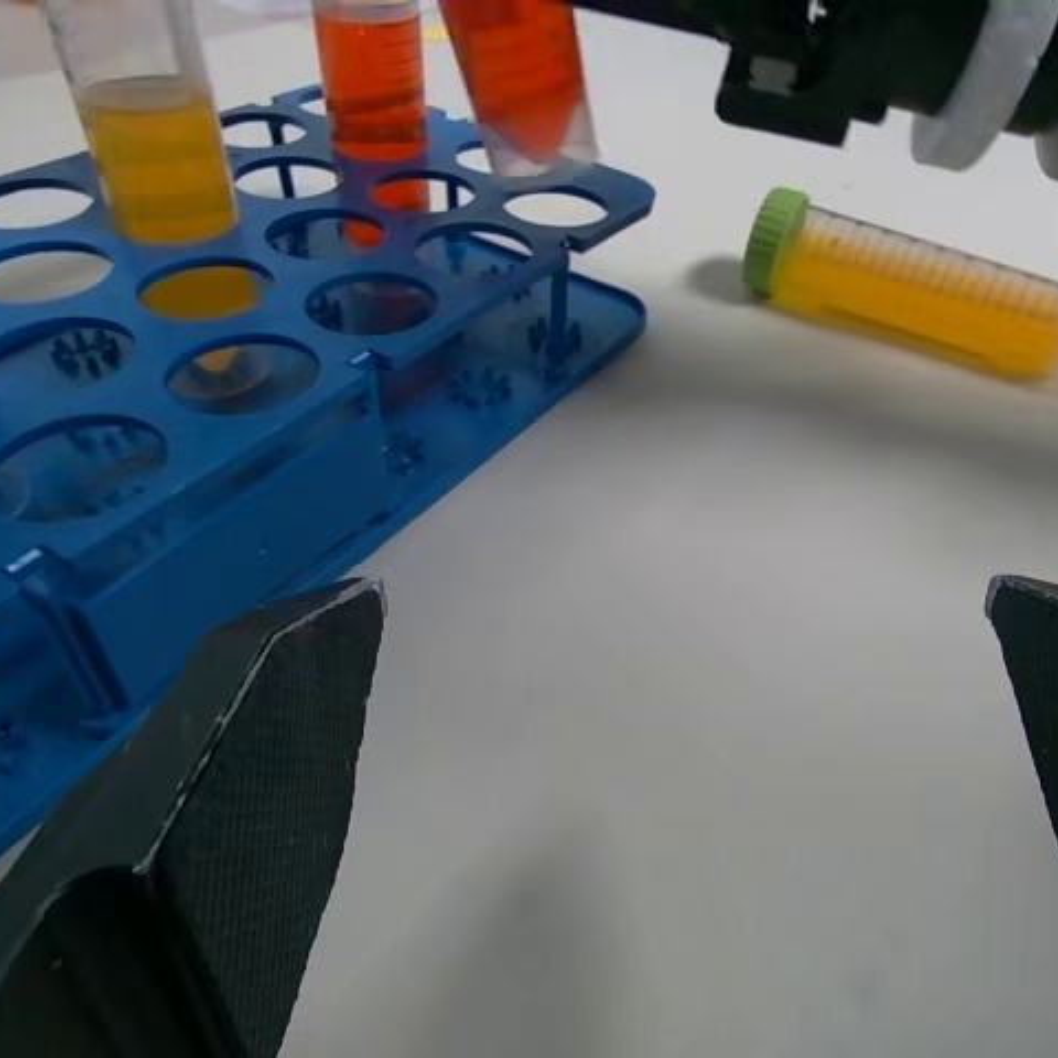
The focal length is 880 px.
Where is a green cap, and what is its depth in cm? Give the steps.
Pixel: (781, 210)
Edges: (749, 286), (793, 189)
Span in the image = sqrt((793 - 749)^2 + (286 - 189)^2) = 107 px
Actual span ≈ 3.3 cm
Depth = focal length * actual span / span in the image = 880 * 3.3 / 107 = 27.1 cm
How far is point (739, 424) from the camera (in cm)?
24.2
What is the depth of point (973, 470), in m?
0.235
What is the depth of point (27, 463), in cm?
17.3
